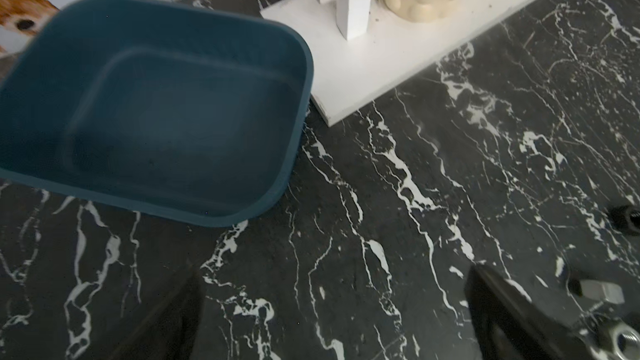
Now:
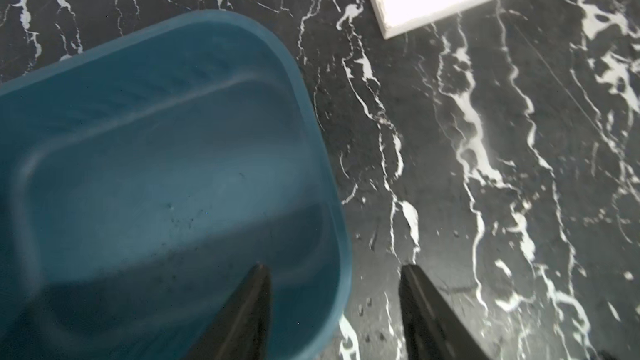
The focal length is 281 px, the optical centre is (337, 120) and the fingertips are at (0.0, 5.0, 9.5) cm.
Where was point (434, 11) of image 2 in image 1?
[356, 102]
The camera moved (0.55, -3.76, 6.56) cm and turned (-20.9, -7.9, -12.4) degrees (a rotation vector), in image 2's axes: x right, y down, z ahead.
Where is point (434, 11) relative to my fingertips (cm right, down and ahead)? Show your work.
In image 1: (356, 102)
Lens distortion: small
Without the rotation = (356, 102) rotated by (20.9, 7.9, 12.4) degrees = (415, 1)
Parallax in x = 415 - 434 = -19 px
Pixels from centre = 415 - 337 = 78 px
Depth = (focal length × move right - pixels from centre × move ahead) / parallax = (281 × 0.55 - 78 × 6.56) / (-19) = (154.55 - 511.68) / (-19) = -357.13 / (-19) = 18.8 cm
Right of the camera ≈ 6.5 cm
Down from the camera ≈ -6.8 cm
Offset = (right, down, depth) - fingertips = (6.5, -6.8, 18.8) - (0.0, 5.0, 9.5) = (6.5, -11.8, 9.3) cm
Would closing now pinch that exact spot? no
